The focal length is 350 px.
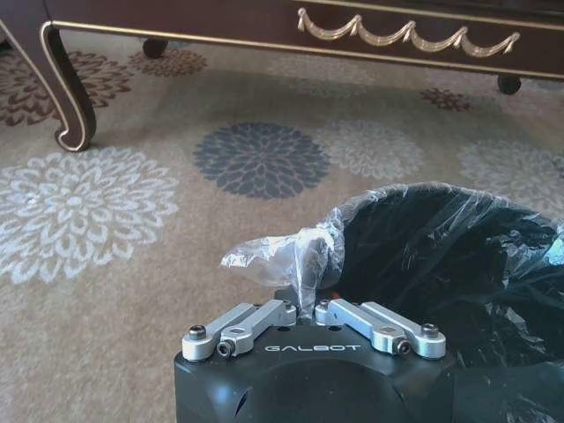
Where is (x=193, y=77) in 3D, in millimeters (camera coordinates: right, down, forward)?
(-344, -534, 1321)

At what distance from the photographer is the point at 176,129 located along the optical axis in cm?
103.8

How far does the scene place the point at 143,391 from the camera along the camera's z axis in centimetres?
50.8

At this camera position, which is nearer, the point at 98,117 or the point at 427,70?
the point at 98,117

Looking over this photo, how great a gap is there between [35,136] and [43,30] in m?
0.339

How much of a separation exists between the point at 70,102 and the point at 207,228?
18.04 inches

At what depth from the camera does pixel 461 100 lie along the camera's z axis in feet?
4.646

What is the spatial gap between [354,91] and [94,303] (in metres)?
1.179

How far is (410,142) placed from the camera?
112.2 cm

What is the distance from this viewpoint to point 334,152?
1.035 meters

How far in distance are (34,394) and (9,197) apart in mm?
477

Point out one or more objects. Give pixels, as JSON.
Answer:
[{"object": "bin", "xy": [458, 265]}]

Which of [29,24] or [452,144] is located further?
[452,144]

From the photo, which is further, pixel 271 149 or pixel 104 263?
pixel 271 149

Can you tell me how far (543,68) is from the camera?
756mm

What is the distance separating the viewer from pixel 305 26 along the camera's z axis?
70.1 cm

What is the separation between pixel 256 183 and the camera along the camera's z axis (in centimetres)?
89.0

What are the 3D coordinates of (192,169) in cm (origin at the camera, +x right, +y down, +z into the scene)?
(-23.7, -12.3, 90.6)
